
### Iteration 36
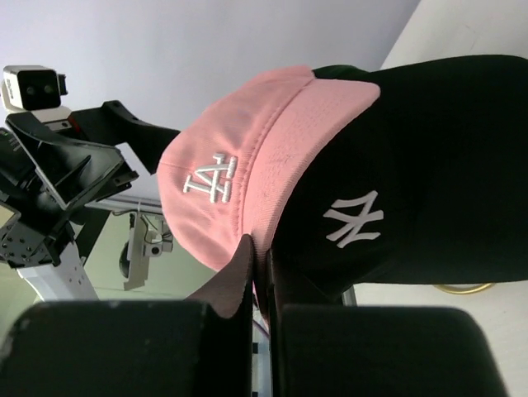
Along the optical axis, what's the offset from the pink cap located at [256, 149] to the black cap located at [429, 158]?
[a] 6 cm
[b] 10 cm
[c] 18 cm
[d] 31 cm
a
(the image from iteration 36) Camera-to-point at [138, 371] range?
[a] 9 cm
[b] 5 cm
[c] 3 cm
c

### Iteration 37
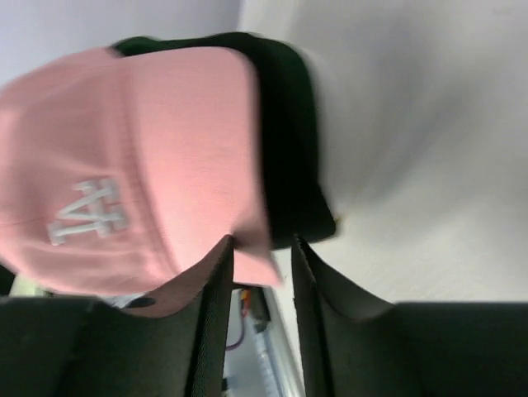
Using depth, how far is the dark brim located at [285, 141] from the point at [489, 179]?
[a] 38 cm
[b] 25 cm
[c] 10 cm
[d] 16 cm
c
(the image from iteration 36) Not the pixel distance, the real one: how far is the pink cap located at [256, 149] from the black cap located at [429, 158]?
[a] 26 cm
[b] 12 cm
b

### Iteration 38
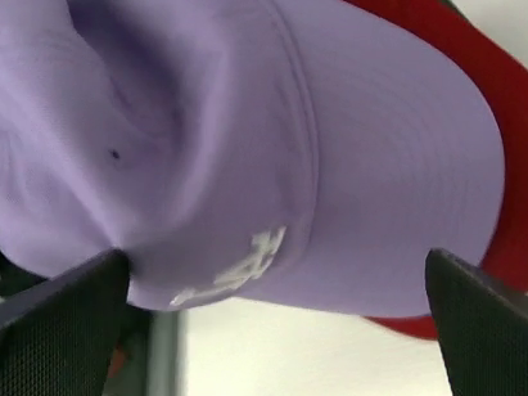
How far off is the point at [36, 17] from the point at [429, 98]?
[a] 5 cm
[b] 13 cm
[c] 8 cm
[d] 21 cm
b
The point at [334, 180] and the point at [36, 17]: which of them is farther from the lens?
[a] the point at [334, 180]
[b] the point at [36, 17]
a
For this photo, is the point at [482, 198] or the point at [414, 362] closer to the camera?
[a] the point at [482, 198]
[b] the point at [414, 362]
a
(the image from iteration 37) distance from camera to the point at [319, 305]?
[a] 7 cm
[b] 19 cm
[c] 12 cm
a
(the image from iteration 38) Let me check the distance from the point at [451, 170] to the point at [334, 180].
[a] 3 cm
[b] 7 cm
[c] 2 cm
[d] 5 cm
d
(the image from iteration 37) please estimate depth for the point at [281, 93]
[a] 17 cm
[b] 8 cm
a
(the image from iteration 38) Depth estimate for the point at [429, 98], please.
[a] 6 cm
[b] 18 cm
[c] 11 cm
b
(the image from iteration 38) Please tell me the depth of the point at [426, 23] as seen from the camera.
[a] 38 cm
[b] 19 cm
b
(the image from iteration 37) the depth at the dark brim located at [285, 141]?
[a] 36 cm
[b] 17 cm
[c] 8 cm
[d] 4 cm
b
